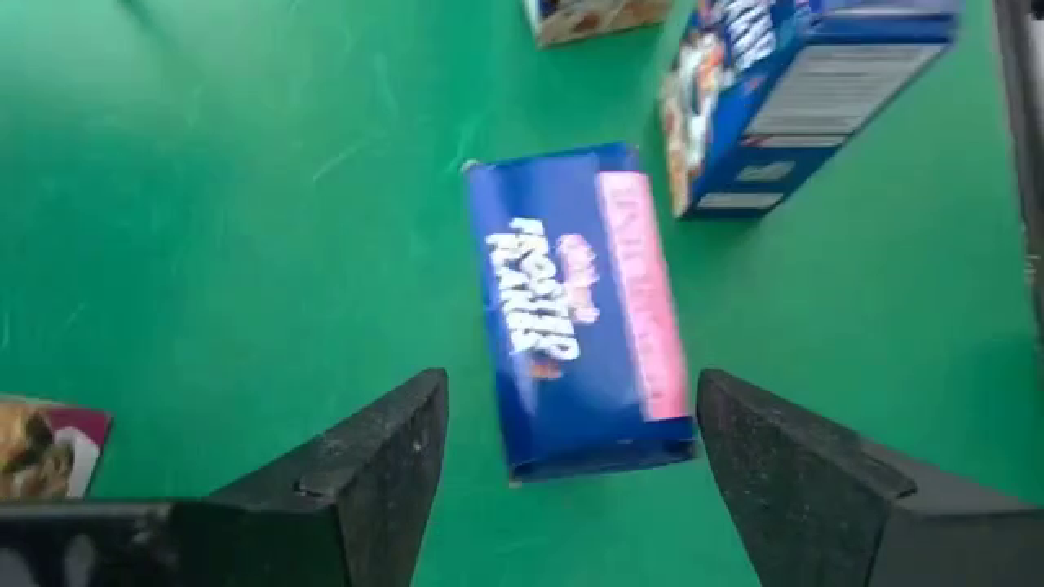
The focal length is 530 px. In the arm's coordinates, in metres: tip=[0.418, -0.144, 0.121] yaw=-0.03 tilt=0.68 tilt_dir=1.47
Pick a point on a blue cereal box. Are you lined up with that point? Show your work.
Blue cereal box: pixel (579, 310)
Going straight down, the gripper lands at: (575, 390)
Gap right in the picture ~ 0.001 m
Gap up in the picture ~ 0.016 m
Picture right, in the arm's axes = (cos(yaw), sin(yaw)) = (cos(-0.03), sin(-0.03)) = (1.000, -0.030)
Picture up, in the arm's axes = (-sin(yaw), cos(yaw)) = (0.030, 1.000)
Move = gap right * picture right + gap up * picture up = 0.001 * (1.000, -0.030) + 0.016 * (0.030, 1.000) = (0.001, 0.016) m
Target = tip + move = (0.418, -0.144) + (0.001, 0.016) = (0.419, -0.128) m
Distance to move = sqrt(0.001**2 + 0.016**2) = 0.016 m
Lined up (within 0.02 m)? 0.016 < 0.02, so yes
